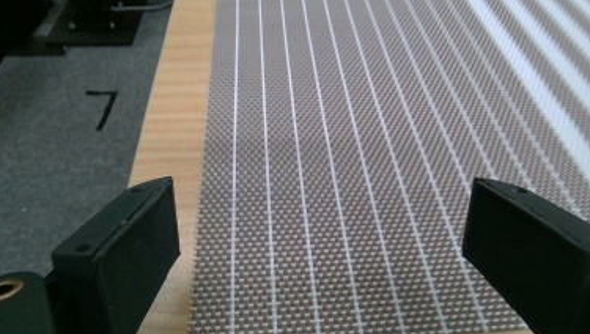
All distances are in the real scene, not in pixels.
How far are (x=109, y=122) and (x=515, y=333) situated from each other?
110.7cm

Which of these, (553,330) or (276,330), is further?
(276,330)

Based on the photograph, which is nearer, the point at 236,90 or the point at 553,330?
the point at 553,330

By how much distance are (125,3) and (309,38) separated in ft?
4.760

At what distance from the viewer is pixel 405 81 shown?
166 mm

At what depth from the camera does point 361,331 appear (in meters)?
0.101

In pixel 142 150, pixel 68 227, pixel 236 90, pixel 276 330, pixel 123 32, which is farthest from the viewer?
pixel 123 32

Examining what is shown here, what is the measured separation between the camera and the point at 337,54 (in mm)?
175

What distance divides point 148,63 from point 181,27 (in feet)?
3.625

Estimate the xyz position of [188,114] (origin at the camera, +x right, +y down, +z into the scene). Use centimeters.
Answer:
(-4.7, -2.3, 14.8)

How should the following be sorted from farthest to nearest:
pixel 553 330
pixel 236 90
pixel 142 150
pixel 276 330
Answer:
1. pixel 236 90
2. pixel 142 150
3. pixel 276 330
4. pixel 553 330

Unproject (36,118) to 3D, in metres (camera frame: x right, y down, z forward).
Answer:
(-0.769, -0.143, 1.003)

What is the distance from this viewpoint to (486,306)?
4.19 inches

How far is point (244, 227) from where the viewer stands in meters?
0.119

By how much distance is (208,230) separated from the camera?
0.387 feet

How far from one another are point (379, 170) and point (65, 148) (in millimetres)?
1055

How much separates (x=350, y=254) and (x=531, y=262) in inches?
2.10

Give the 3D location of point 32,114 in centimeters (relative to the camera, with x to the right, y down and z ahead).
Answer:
(-79.1, -15.8, 101.4)

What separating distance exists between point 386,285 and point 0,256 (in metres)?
0.968

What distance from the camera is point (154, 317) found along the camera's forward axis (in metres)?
0.101

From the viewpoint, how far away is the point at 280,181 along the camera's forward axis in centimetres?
13.0

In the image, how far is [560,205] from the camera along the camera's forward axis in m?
0.129
